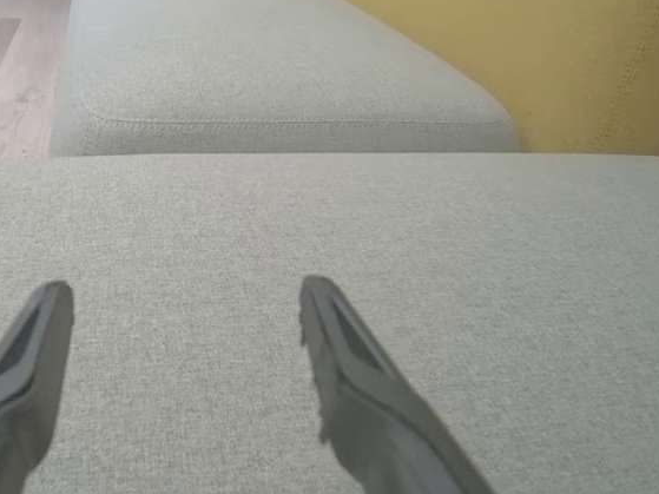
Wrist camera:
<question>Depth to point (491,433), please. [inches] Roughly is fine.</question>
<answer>Its depth is about 10 in.</answer>
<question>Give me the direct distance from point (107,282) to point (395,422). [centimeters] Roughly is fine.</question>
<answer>Looks like 25 cm.</answer>
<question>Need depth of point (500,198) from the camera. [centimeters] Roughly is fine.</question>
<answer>Depth: 45 cm.</answer>
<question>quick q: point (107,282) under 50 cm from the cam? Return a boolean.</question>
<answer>True</answer>
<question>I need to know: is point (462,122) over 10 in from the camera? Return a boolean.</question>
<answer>True</answer>
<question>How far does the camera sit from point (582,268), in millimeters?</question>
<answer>Around 379 mm.</answer>
